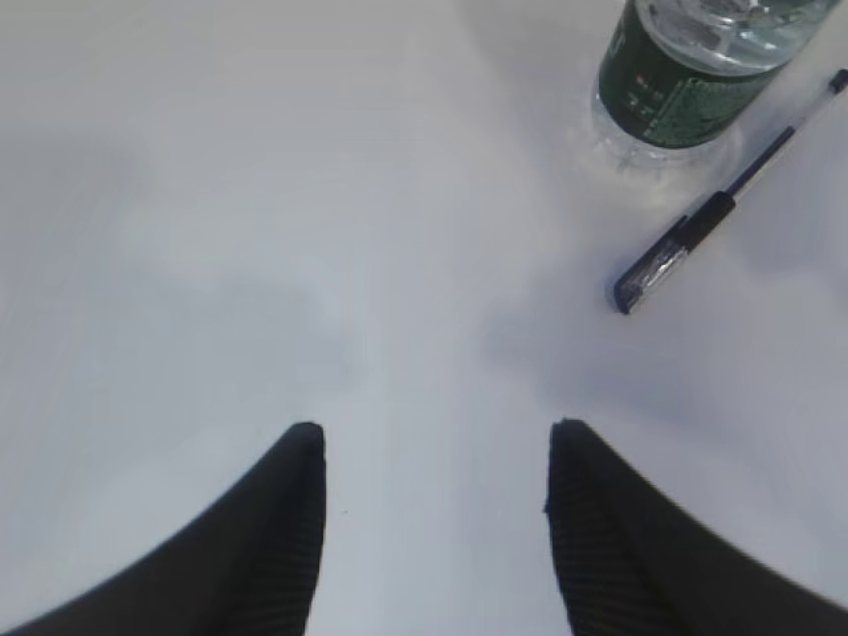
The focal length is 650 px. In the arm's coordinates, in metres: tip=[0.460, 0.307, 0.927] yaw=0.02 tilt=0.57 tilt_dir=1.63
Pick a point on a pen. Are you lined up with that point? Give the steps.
Pen: pixel (724, 213)
Spot straight below the gripper: (438, 444)
Error right in the image: about 0.123 m
Error up in the image: about 0.100 m
Image right, in the arm's axes = (cos(yaw), sin(yaw)) = (cos(0.02), sin(0.02)) = (1.000, 0.020)
Image up, in the arm's axes = (-sin(yaw), cos(yaw)) = (-0.020, 1.000)
Move = error right * image right + error up * image up = 0.123 * (1.000, 0.020) + 0.100 * (-0.020, 1.000) = (0.121, 0.102) m
Target = tip + move = (0.460, 0.307) + (0.121, 0.102) = (0.581, 0.409) m
Distance to move = sqrt(0.121^2 + 0.102^2) = 0.158 m
Lined up (within 0.02 m)? 0.158 >= 0.02, so no
